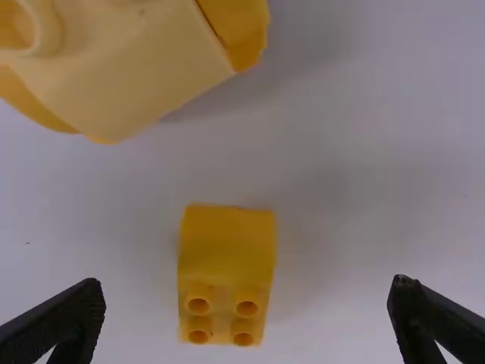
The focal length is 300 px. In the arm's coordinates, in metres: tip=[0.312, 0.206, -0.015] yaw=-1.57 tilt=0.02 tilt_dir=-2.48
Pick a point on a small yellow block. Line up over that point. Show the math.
Small yellow block: at (226, 265)
Going straight down, the gripper lands at: (245, 294)
Gap right in the picture ≈ -0.006 m
Gap up in the picture ≈ 0.012 m
Picture right, in the arm's axes = (cos(yaw), sin(yaw)) = (cos(-1.57), sin(-1.57)) = (0.001, -1.000)
Picture up, in the arm's axes = (-sin(yaw), cos(yaw)) = (1.000, 0.001)
Move = gap right · picture right + gap up · picture up = -0.006 · (0.001, -1.000) + 0.012 · (1.000, 0.001) = (0.012, 0.006) m
Goal = tip + move = (0.312, 0.206) + (0.012, 0.006) = (0.324, 0.212) m
Length of the move = √(0.012² + 0.006²) = 0.013 m
Lined up to begin with (within 0.02 m)? 0.013 < 0.02, so yes
